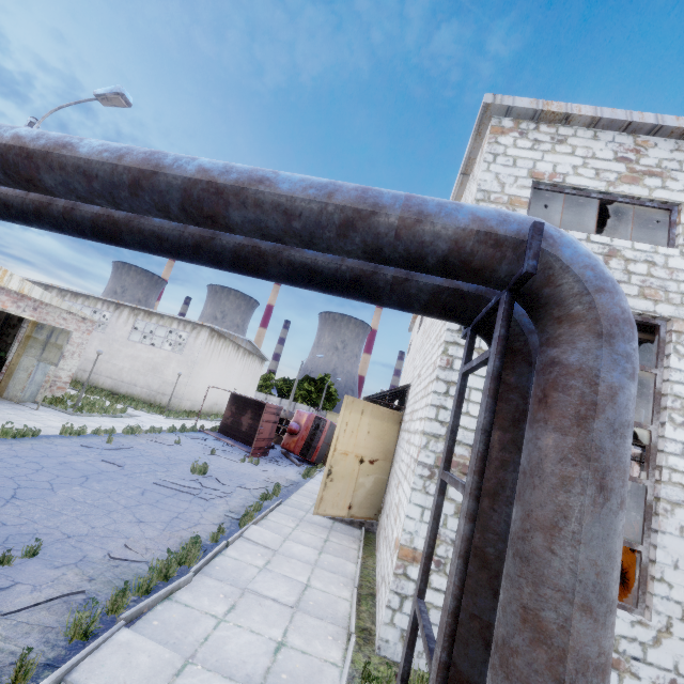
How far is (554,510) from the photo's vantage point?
203 cm

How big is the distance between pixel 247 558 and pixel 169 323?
2762 centimetres

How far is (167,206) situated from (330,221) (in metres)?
1.47

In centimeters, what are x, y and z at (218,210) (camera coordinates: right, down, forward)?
(-102, -109, 282)

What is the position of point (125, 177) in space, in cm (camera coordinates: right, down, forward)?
(-183, -139, 290)

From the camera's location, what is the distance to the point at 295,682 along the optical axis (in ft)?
15.1

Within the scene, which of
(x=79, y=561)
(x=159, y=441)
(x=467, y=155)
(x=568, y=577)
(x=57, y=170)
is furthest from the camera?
(x=159, y=441)

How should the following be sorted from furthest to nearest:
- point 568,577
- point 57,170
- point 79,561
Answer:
point 79,561 > point 57,170 > point 568,577

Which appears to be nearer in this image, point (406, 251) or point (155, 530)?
point (406, 251)

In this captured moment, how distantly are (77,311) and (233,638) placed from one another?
65.6ft

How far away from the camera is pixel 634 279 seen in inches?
263

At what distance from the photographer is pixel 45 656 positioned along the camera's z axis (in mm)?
3975

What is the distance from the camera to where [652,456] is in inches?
239

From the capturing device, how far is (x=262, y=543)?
8500 mm

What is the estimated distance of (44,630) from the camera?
4.33 m

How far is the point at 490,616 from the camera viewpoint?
2752 millimetres

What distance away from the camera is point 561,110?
7.41 m

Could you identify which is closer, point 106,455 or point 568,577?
point 568,577

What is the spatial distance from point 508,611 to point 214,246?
405cm

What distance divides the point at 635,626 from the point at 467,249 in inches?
275

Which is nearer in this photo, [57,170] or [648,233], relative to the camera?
[57,170]

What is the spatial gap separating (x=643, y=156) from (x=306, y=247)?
339 inches

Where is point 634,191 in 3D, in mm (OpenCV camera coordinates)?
(6080, -3123, 7113)
